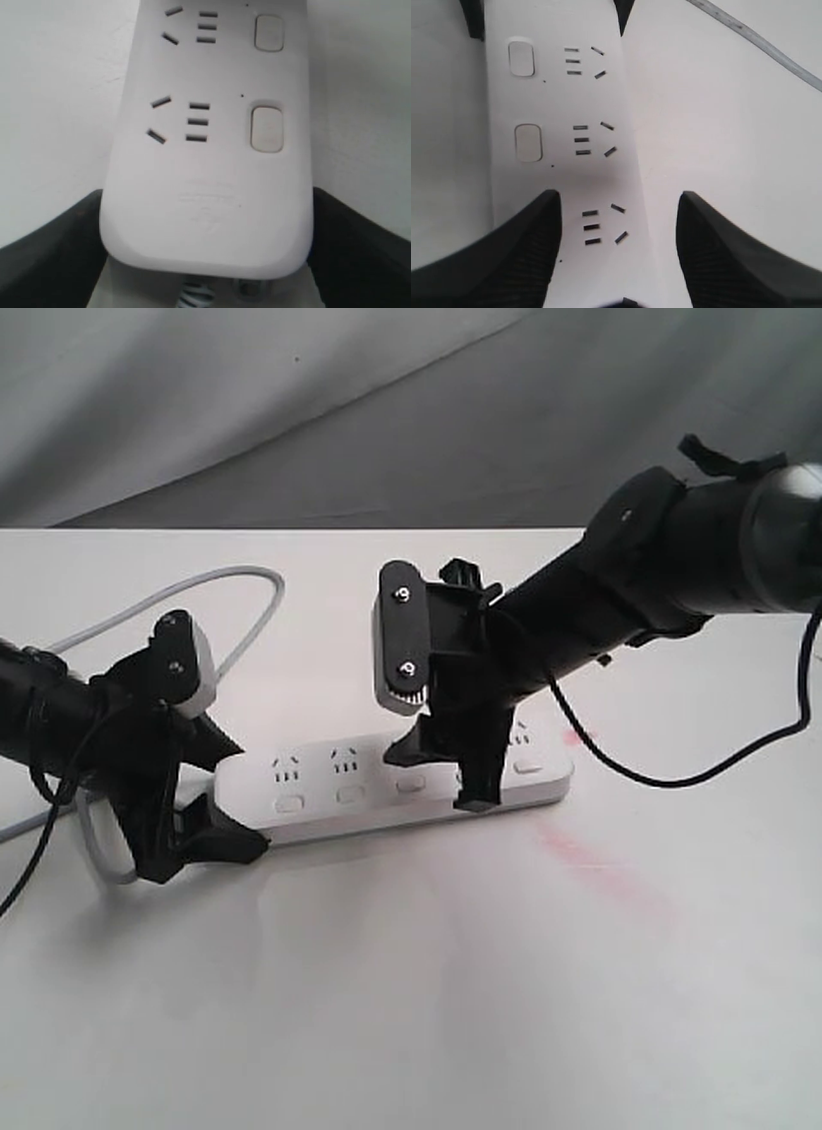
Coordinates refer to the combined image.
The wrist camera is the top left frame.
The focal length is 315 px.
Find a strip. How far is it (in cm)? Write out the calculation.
Position in the image: (205, 192)
Endpoints: (114, 139), (309, 139)
Size in pixels = 309 - 114 = 195 px
Actual size ≈ 6.6 cm
Distance from the camera = focal length × actual size / size in pixels = 315 × 6.6 / 195 = 10.7 cm
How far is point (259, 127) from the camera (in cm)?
10.7
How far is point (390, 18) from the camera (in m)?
0.171
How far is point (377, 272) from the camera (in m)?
0.080
